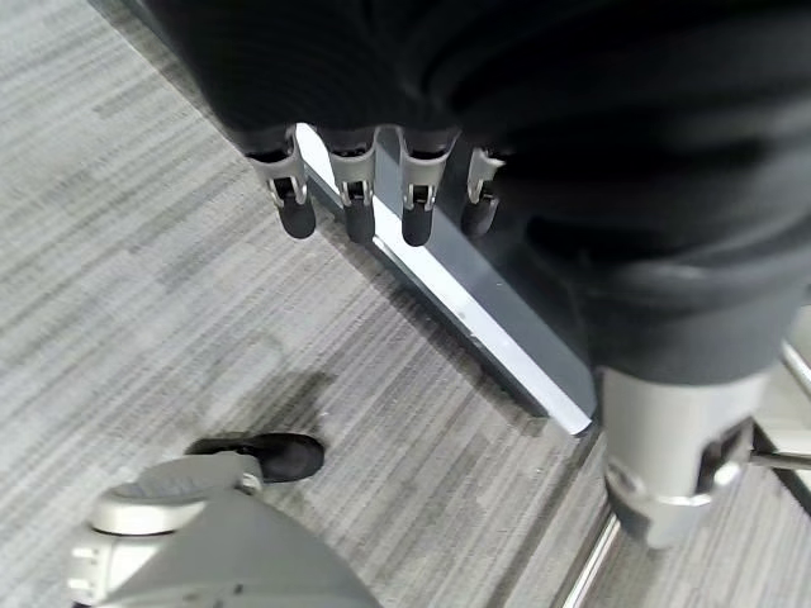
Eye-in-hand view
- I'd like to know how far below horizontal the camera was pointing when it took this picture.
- approx. 66 deg
